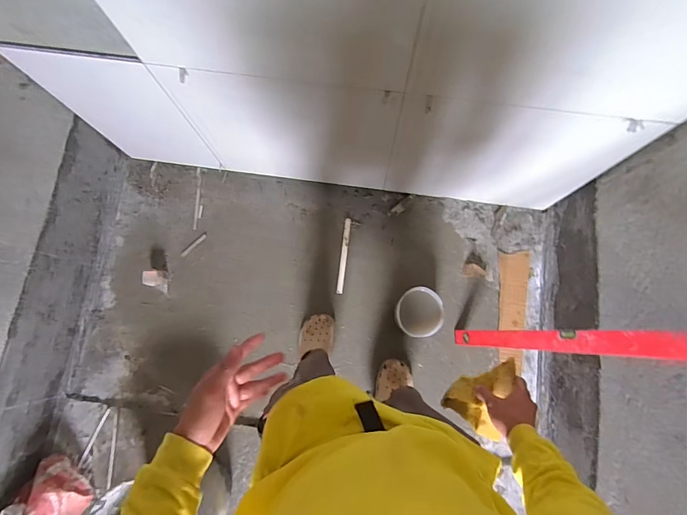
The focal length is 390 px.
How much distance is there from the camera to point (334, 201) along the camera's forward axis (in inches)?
57.57

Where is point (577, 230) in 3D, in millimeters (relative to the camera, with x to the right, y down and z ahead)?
(704, -80, 1168)

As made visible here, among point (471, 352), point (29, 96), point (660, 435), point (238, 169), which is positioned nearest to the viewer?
point (660, 435)

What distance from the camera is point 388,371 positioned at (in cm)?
130.6

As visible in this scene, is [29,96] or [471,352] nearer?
[29,96]

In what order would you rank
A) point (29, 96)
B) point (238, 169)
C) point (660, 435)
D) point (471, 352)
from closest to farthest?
point (660, 435)
point (29, 96)
point (471, 352)
point (238, 169)

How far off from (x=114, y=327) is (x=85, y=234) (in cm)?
34.2

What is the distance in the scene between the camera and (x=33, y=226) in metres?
1.12

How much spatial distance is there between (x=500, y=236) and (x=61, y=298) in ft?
4.95

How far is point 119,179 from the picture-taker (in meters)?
1.49

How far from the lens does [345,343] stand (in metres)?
1.37

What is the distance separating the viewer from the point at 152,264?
4.710 ft

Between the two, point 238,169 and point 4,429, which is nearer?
point 4,429

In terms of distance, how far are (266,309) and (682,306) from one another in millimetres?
1156

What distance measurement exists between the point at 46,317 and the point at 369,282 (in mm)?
1046

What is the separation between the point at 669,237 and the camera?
0.81 m

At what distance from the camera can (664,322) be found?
807 millimetres

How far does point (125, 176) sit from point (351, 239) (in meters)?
0.92

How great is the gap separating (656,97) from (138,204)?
1.59 m

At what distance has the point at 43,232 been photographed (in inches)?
45.93

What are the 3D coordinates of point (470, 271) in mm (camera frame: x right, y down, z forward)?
(453, 51, 1385)

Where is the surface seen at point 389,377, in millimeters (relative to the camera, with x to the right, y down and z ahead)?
(154, 401, 1300)

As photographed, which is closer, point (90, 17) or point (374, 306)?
point (90, 17)
